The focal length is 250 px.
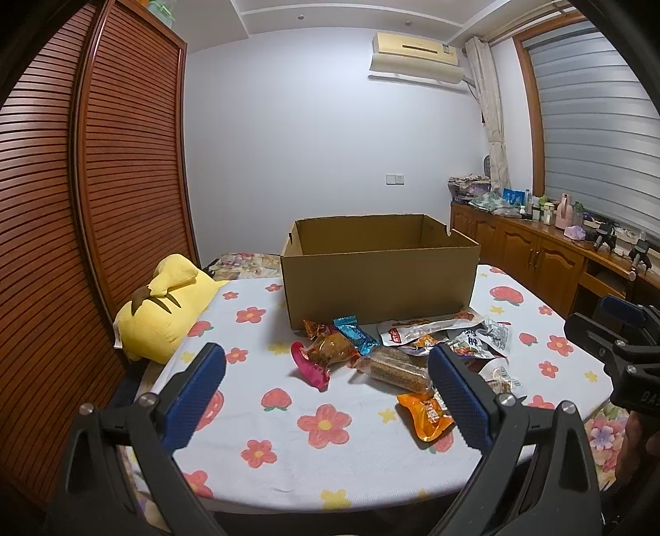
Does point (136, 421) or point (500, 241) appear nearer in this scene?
point (136, 421)

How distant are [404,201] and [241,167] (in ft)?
4.96

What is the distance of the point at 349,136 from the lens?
1979mm

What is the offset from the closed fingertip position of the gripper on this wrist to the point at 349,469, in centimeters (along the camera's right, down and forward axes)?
(1.9, 14.3, 5.0)

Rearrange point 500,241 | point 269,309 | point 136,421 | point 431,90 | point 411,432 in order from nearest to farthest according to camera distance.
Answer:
point 136,421, point 411,432, point 269,309, point 500,241, point 431,90

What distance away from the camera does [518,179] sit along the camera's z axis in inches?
64.02

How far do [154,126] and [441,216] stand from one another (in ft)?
8.03

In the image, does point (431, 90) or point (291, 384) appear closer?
point (291, 384)

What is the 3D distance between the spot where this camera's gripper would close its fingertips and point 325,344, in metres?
0.18

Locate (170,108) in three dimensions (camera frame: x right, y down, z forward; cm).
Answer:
(-79.1, -83.5, 88.8)

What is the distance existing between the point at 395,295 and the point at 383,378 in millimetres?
143

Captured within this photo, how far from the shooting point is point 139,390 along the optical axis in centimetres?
49.2

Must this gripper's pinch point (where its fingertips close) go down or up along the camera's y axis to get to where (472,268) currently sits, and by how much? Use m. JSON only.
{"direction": "up", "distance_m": 0.044}

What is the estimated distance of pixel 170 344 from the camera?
1.707 feet

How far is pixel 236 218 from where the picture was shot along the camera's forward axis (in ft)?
7.18

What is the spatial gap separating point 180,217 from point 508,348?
1378 millimetres

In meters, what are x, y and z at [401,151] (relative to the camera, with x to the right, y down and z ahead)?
(0.673, -1.118, 2.049)

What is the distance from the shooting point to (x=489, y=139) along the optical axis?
1.72m

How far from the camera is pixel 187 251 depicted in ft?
3.95

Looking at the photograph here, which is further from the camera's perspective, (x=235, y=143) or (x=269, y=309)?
(x=235, y=143)

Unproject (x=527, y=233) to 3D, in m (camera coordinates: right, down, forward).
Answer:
(1.292, -0.260, 1.249)

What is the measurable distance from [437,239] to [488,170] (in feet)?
7.26

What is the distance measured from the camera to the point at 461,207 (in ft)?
6.78

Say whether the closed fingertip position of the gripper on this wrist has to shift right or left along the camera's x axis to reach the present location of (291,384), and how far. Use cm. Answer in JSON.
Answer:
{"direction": "left", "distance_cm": 4.5}

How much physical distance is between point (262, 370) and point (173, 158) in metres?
1.21

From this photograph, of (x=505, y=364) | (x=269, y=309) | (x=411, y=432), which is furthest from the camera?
(x=269, y=309)

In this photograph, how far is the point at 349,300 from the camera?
0.37 meters
